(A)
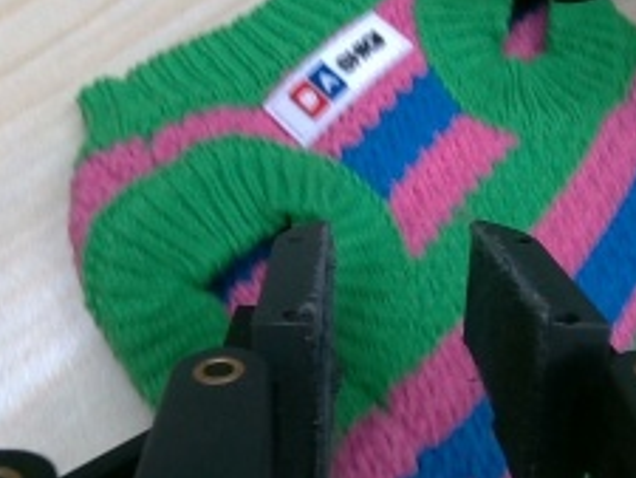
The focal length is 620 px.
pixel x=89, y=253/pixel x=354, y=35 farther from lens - Pixel x=354, y=35
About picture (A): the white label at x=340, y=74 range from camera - 14.7 cm
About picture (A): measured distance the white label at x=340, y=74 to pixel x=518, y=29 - 5.5 cm
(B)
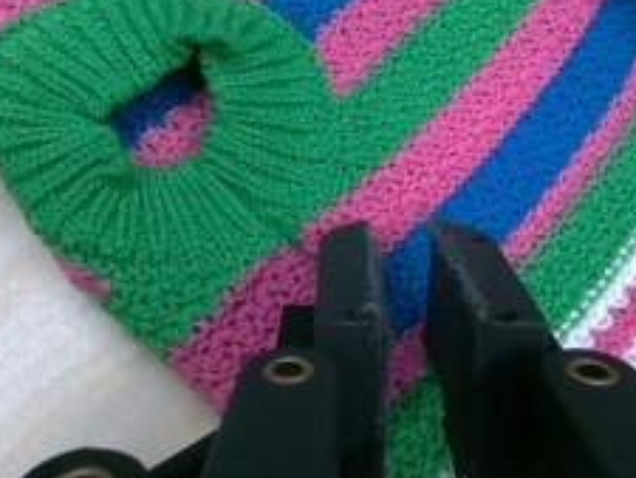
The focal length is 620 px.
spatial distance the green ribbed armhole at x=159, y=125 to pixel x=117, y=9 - 2.5 cm
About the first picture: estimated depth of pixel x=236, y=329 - 8.8 cm
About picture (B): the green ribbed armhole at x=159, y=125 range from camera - 10.5 cm
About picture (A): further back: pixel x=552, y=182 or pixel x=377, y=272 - Pixel x=552, y=182
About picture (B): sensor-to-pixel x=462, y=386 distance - 7.8 cm
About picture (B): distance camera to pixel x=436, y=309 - 9.1 cm
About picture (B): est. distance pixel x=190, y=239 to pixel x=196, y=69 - 3.3 cm
